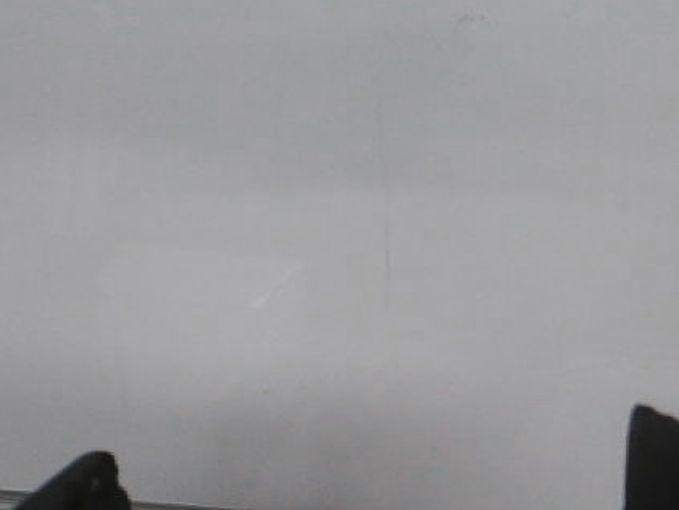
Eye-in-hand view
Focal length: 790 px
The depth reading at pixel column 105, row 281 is 330 millimetres.
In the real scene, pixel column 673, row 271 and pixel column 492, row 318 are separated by 72 millimetres, point to point.
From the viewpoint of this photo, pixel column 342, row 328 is 332 millimetres away.
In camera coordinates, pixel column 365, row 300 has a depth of 324 millimetres.
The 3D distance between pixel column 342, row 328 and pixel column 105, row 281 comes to 99 millimetres.
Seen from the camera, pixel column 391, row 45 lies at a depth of 270 millimetres.
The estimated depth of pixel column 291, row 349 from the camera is 340 millimetres.
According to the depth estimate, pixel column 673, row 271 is 305 millimetres from the camera.
